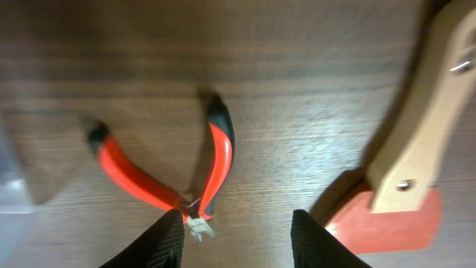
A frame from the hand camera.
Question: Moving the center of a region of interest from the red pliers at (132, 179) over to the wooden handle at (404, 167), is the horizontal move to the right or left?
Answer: Right.

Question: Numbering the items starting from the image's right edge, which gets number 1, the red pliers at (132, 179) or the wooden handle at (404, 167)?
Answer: The wooden handle.

